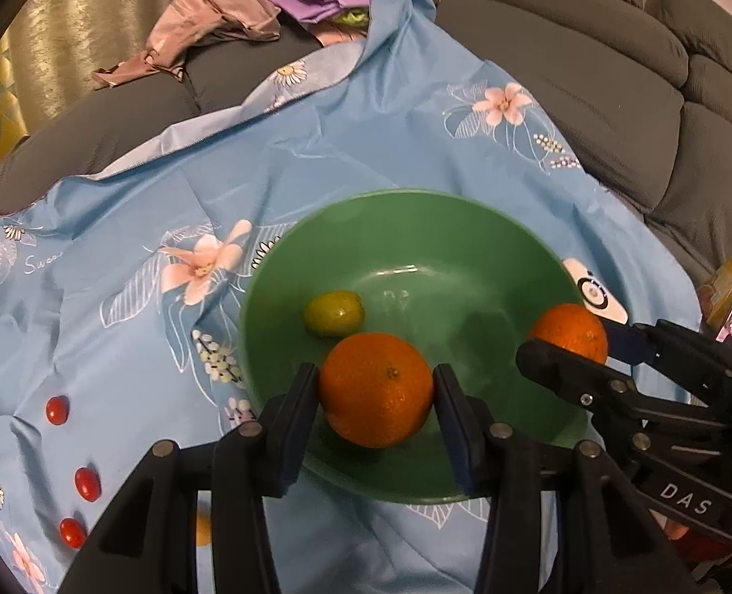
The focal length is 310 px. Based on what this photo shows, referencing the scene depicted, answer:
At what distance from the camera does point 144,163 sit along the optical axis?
366 millimetres

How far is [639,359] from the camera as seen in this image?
0.104 metres

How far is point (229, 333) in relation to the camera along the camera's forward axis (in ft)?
0.709

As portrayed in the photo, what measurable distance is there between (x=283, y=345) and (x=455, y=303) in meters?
0.140

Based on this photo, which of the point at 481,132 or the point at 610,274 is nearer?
the point at 610,274

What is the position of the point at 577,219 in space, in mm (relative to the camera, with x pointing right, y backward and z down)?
(265, -310, -97)

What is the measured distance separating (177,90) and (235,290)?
430 mm

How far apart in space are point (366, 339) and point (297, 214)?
0.244 meters

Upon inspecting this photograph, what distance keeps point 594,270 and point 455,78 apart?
0.468 meters

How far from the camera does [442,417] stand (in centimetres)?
9.3

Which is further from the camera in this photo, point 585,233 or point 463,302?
point 585,233

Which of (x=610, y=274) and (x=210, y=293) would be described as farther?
(x=610, y=274)

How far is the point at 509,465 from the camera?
6.0 cm

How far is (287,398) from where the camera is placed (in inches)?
3.60

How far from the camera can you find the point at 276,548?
5.36 inches

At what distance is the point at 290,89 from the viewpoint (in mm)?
430

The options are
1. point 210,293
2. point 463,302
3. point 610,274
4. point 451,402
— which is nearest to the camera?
point 451,402

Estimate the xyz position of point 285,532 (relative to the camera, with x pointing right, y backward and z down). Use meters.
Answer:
(-0.050, -0.139, 0.140)

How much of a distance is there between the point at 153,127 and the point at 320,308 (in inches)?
18.16

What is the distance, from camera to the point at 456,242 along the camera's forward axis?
236 mm

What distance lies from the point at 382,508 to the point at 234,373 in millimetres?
128

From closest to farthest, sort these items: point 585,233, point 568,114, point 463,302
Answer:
point 463,302, point 585,233, point 568,114

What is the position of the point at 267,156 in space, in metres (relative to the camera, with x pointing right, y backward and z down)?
(-0.128, -0.350, -0.179)
